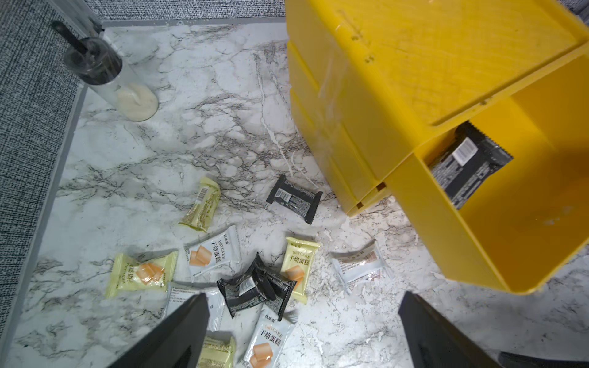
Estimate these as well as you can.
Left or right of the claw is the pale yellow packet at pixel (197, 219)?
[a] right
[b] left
[b] left
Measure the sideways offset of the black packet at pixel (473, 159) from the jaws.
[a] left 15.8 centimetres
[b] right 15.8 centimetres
[b] right 15.8 centimetres
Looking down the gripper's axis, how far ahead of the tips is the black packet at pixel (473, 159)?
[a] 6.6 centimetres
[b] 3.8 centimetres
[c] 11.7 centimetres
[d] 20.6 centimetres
[c] 11.7 centimetres
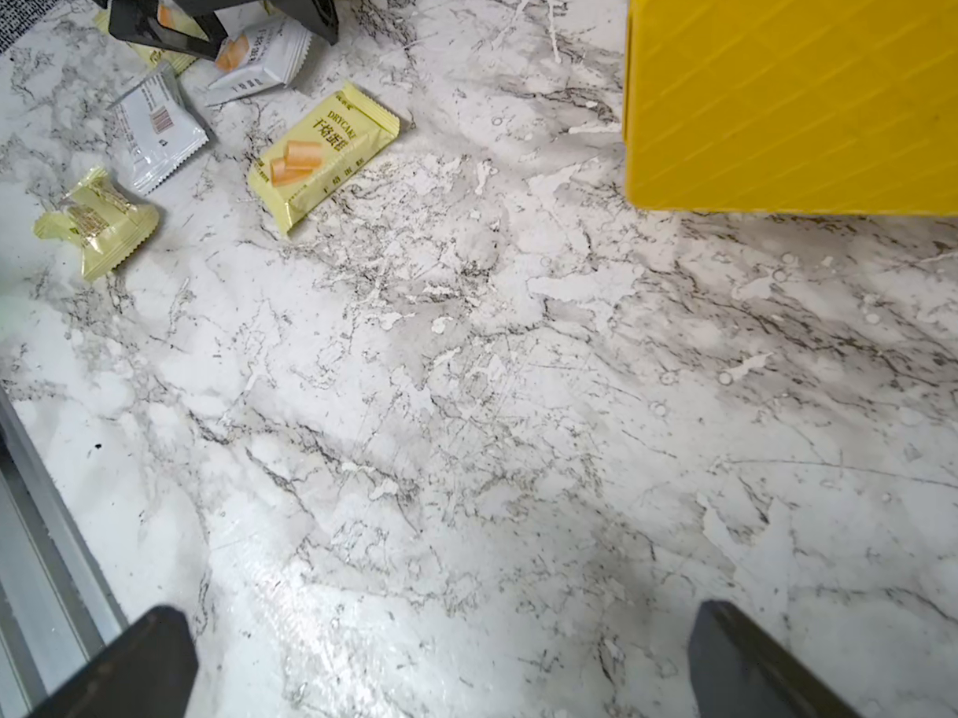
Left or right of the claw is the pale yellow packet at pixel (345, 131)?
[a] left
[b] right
[a] left
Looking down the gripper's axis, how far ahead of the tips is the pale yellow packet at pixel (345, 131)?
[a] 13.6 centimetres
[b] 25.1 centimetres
[b] 25.1 centimetres
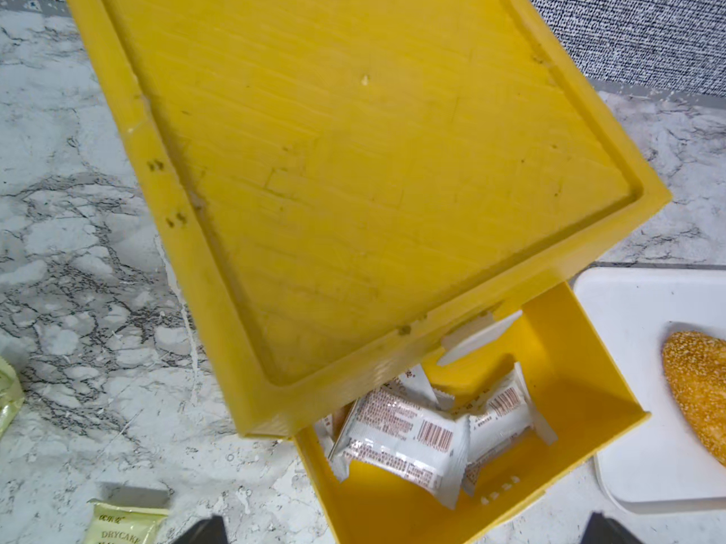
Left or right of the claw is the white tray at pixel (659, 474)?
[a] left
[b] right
[b] right
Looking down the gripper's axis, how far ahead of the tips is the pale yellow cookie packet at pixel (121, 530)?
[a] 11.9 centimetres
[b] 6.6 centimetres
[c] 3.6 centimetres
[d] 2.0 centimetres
[a] 11.9 centimetres
